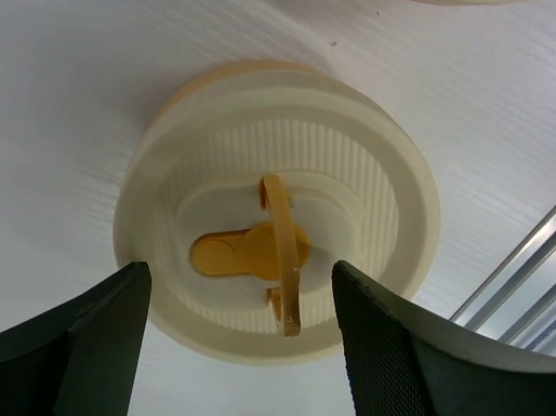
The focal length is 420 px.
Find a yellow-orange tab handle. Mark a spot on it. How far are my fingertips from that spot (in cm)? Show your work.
Where the fingertips would meet: pixel (237, 272), depth ≈ 14.9 cm
Yellow-orange tab handle: pixel (283, 297), depth ≈ 13.3 cm
Ahead = object depth - fingertip depth = 13.3 - 14.9 = -1.6 cm
Right of the fingertips ≈ 1.4 cm
Down from the fingertips ≈ 0.6 cm
Total distance = √(ahead² + right² + down²) = √((-1.6)² + 1.4² + 0.6²) = 2.2 cm
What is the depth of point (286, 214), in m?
0.129
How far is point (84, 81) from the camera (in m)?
0.179
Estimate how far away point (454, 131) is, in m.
0.203
